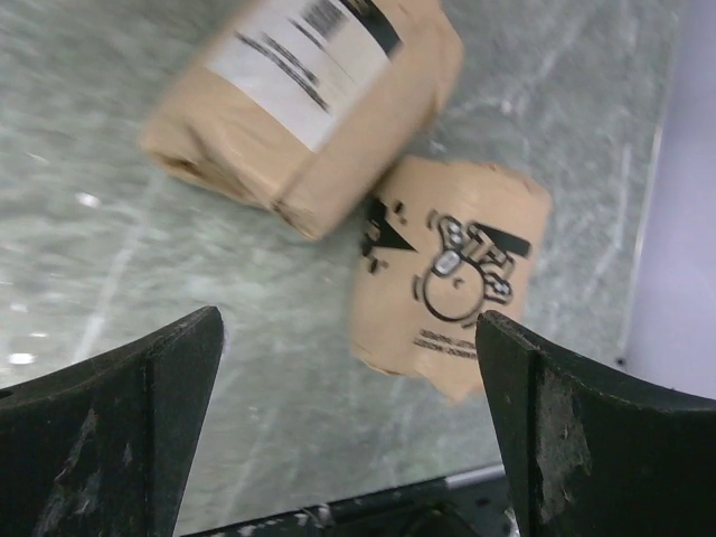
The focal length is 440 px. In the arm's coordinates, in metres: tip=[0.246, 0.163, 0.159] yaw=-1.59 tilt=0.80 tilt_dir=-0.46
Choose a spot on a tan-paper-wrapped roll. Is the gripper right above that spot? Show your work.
Tan-paper-wrapped roll: pixel (455, 228)
Where the gripper would land: (269, 252)
Offset right in the picture ~ 0.080 m
Offset up in the picture ~ 0.021 m
Picture right, in the arm's axes = (cos(yaw), sin(yaw)) = (cos(-1.59), sin(-1.59)) = (-0.019, -1.000)
Picture up, in the arm's axes = (-sin(yaw), cos(yaw)) = (1.000, -0.019)
Move = offset right * picture right + offset up * picture up = 0.080 * (-0.019, -1.000) + 0.021 * (1.000, -0.019) = (0.019, -0.080) m
Target = tip + move = (0.246, 0.163) + (0.019, -0.080) = (0.265, 0.083) m
Distance to move = sqrt(0.019**2 + (-0.080)**2) = 0.082 m
Lined up (within 0.02 m)? 0.082 >= 0.02, so no
